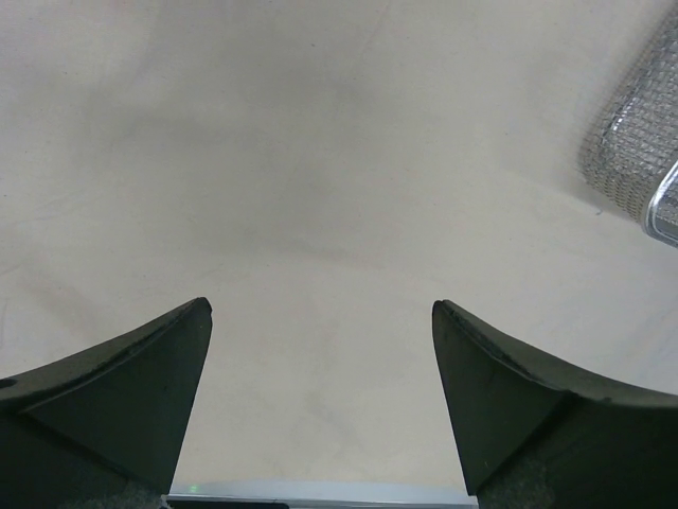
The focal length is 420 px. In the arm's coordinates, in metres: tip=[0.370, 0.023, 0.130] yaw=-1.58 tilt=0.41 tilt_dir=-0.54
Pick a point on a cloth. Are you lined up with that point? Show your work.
Cloth: at (318, 160)
Where the gripper would land: (289, 193)
Error right in the picture ≈ 0.018 m
Error up in the picture ≈ 0.018 m
Picture right, in the arm's axes = (cos(yaw), sin(yaw)) = (cos(-1.58), sin(-1.58)) = (-0.009, -1.000)
Picture up, in the arm's axes = (-sin(yaw), cos(yaw)) = (1.000, -0.009)
Move = error right × picture right + error up × picture up = 0.018 × (-0.009, -1.000) + 0.018 × (1.000, -0.009) = (0.018, -0.018) m
New position = tip + move = (0.370, 0.023) + (0.018, -0.018) = (0.388, 0.005) m
Distance to move = √(0.018² + (-0.018)²) = 0.025 m
Lined up (within 0.02 m)? 0.025 ≥ 0.02, so no
